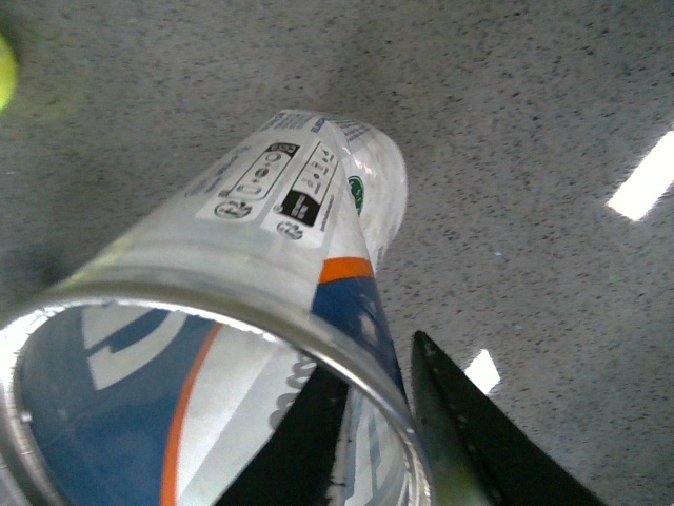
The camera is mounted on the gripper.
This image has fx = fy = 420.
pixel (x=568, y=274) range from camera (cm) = 25.5
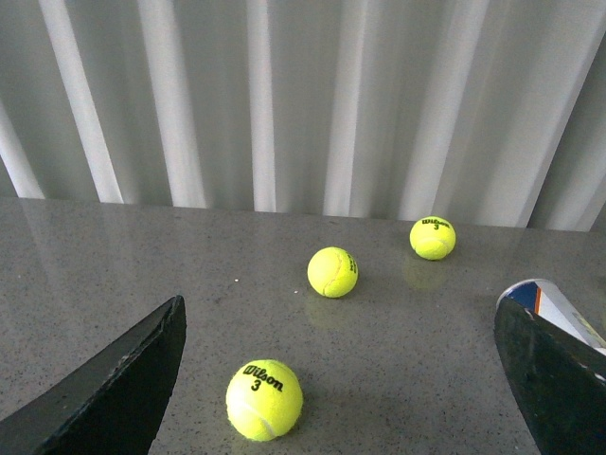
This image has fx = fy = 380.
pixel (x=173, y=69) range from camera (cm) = 57.4
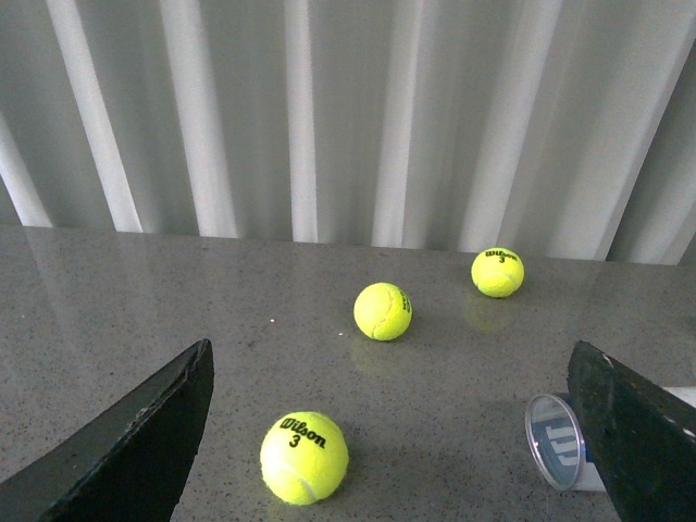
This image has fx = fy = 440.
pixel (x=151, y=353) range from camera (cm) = 47.6
